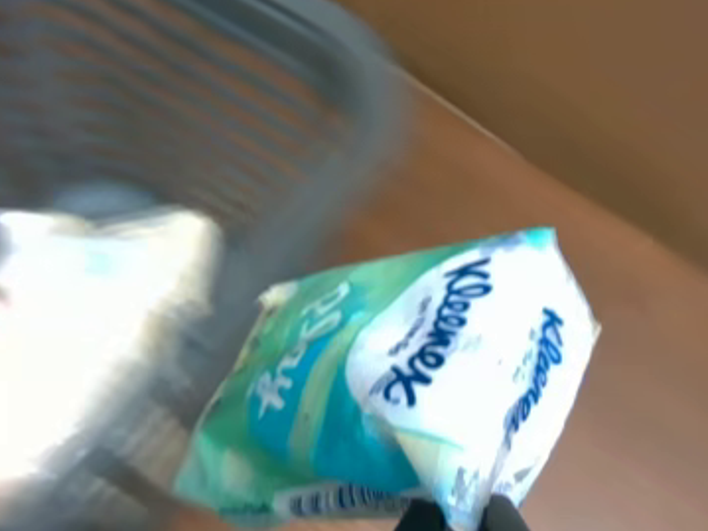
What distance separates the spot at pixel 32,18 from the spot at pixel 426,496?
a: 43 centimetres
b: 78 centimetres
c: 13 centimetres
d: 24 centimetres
a
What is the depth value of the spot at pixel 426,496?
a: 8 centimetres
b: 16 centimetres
a
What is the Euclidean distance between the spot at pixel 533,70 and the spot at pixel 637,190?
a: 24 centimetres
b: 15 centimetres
b
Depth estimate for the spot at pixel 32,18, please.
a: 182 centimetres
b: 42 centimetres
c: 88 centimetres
b
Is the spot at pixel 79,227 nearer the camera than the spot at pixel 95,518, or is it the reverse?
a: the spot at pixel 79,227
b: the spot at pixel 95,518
b
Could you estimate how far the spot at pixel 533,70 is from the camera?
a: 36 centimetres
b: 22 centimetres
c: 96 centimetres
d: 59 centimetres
d
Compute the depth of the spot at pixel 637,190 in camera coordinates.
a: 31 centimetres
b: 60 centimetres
b
